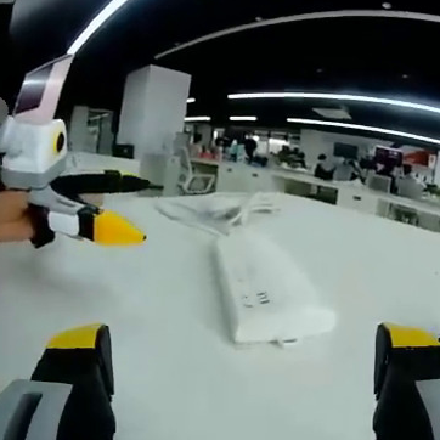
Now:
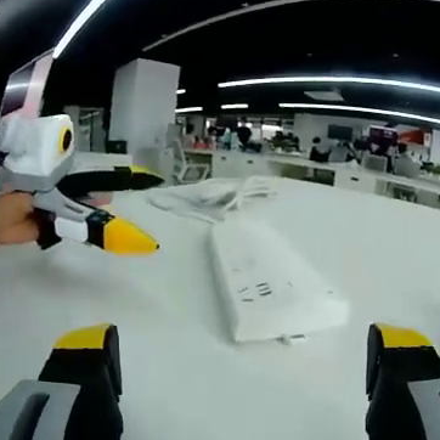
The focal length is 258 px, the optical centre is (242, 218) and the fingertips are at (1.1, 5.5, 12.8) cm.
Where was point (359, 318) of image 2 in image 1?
[348, 326]
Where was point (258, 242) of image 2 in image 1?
[259, 254]
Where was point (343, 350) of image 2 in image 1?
[334, 355]
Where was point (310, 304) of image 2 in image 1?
[304, 312]
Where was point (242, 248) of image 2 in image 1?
[244, 259]
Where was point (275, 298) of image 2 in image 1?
[272, 305]
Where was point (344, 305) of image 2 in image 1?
[335, 315]
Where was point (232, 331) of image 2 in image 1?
[232, 335]
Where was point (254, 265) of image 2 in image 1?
[255, 275]
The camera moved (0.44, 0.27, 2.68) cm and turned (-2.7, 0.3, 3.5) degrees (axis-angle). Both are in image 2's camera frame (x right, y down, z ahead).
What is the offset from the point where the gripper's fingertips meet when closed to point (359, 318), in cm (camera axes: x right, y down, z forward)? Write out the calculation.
Same point in image 1: (348, 326)
Lens distortion: too large to triangulate
Depth ≈ 20.0 cm
Right of the camera ≈ 10.3 cm
Down from the camera ≈ 8.8 cm
Offset = (right, down, depth) - fingertips = (10.3, 8.8, 20.0) - (1.1, 5.5, 12.8) = (9.2, 3.3, 7.2) cm
Between the fingers? no
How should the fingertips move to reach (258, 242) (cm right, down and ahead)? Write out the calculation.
Same point in image 1: (259, 254)
Lens distortion: small
Corrected for the turn = (259, 254) rotated by (2.7, -0.3, -3.5) degrees = (259, 241)
Parallax in x = 259 - 258 = 1 px, too small to triangulate
Depth ≈ 28.5 cm
Right of the camera = (x - centre x) × depth / focal length = (258 - 242) × 28.5 / 258 = 1.8 cm
Down from the camera = (y - centre y) × depth / focal length = (242 - 218) × 28.5 / 258 = 2.7 cm
Offset = (right, down, depth) - fingertips = (1.8, 2.7, 28.5) - (1.1, 5.5, 12.8) = (0.7, -2.8, 15.7) cm
Between the fingers? no
